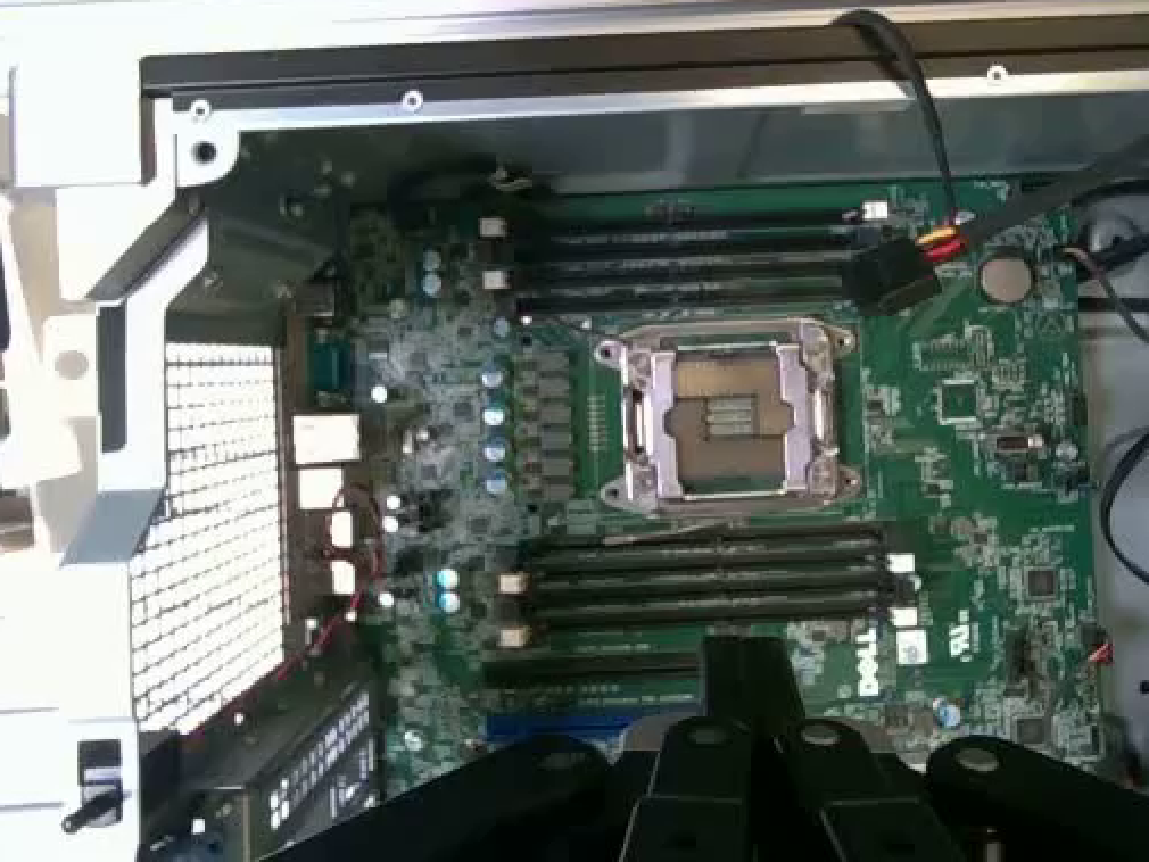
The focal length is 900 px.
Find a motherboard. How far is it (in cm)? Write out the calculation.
Location: (645, 435)
Endpoints: (372, 494), (1086, 466)
Apparent size = √((1086 - 372)² + (494 - 466)²) = 715 px
Real size ≈ 28.5 cm
Depth = focal length · real size / apparent size = 900 · 28.5 / 715 = 35.9 cm
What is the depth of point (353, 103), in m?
0.210
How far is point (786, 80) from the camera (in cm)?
21.0
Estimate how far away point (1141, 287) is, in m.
0.375
